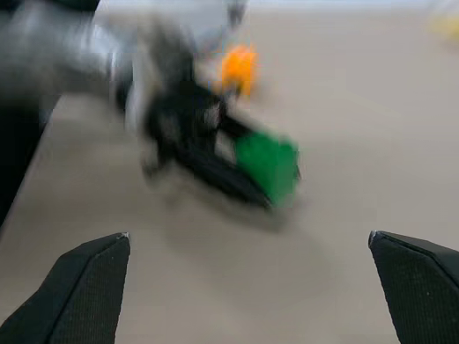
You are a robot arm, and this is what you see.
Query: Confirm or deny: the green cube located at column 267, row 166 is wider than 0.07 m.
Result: no
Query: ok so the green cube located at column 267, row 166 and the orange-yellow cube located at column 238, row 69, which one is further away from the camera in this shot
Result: the orange-yellow cube
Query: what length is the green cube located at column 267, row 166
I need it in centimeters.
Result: 5.0 cm
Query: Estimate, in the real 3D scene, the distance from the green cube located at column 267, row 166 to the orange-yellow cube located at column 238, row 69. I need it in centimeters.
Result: 19.6 cm
